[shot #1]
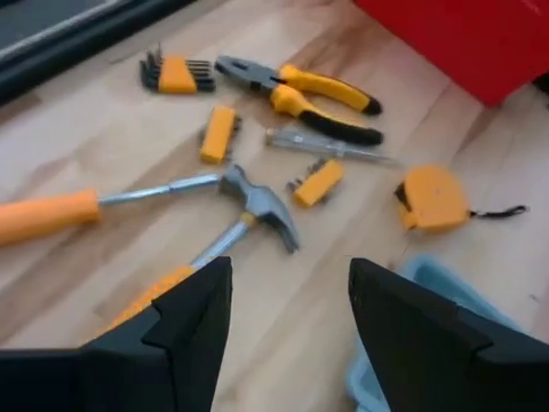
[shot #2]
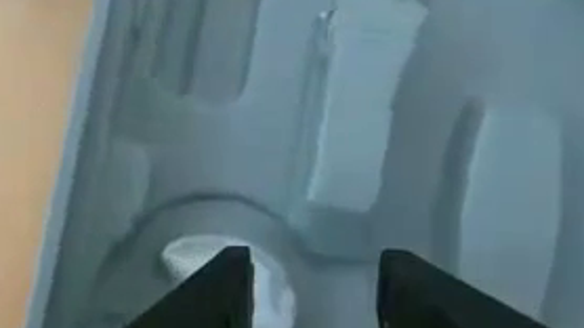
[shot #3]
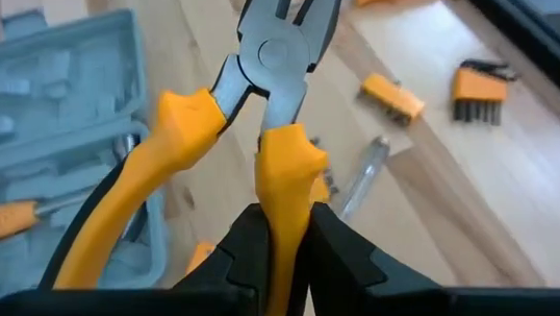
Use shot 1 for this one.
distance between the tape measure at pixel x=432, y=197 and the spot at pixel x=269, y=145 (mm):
145
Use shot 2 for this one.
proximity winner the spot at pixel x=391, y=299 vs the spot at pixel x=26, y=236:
spot at pixel x=391, y=299
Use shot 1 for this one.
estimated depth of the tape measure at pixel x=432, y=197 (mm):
316
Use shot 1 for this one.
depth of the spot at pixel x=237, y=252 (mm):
263
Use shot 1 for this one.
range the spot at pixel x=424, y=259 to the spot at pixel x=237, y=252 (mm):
141
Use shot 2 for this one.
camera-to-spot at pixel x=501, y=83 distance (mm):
148
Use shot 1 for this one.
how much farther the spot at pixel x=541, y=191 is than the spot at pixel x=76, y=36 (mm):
121
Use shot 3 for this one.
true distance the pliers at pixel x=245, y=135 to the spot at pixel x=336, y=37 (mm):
126
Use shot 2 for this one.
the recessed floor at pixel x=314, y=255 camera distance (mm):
136
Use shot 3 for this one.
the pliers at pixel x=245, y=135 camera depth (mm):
268
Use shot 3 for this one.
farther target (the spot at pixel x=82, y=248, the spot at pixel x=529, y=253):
spot at pixel x=529, y=253
